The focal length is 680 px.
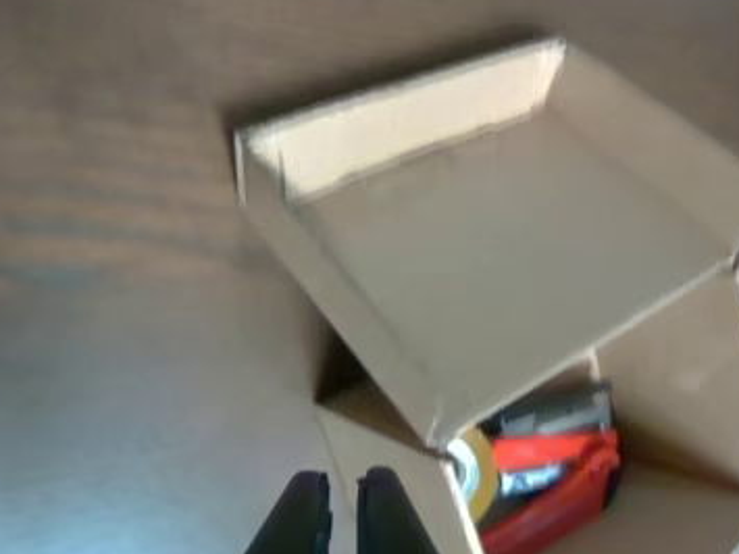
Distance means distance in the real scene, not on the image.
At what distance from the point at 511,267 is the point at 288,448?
0.131m

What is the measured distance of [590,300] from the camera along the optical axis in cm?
28.0

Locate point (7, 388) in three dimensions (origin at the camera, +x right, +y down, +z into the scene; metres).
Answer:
(-0.137, 0.042, 0.250)

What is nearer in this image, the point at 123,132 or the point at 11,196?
the point at 11,196

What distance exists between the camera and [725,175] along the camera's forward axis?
0.314 metres

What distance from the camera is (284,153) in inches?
11.26

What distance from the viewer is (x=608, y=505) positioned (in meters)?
0.404

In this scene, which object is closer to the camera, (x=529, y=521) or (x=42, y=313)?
(x=42, y=313)

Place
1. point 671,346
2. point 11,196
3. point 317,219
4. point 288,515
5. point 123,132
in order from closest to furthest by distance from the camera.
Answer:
point 288,515 < point 11,196 < point 123,132 < point 317,219 < point 671,346

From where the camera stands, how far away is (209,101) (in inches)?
11.37

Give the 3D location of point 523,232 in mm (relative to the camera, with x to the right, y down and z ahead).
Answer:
(68, -20, 304)

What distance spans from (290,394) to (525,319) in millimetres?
115

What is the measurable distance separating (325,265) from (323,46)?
11.6 cm

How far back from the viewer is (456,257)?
0.287 m

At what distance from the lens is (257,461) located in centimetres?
30.7

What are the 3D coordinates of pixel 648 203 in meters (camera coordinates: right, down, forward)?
(0.135, -0.036, 0.333)

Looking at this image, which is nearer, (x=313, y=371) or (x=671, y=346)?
(x=313, y=371)

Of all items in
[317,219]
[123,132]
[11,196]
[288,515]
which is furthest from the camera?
[317,219]

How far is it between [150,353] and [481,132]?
20.1 centimetres

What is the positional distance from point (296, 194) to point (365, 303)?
71mm

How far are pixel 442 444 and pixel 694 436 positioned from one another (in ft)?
0.728

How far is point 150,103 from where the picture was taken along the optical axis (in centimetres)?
27.5

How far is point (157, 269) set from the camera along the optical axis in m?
0.280
